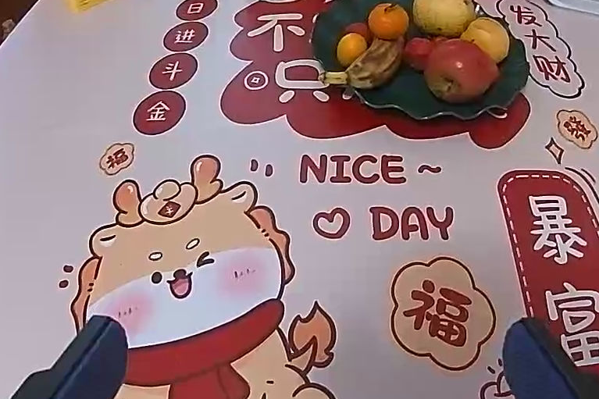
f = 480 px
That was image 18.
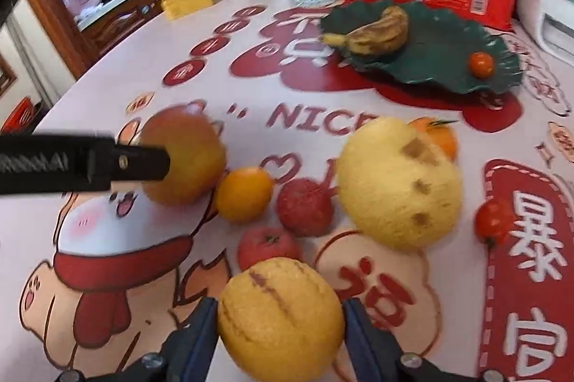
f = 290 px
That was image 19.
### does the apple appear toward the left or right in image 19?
Left.

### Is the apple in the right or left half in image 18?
Right.

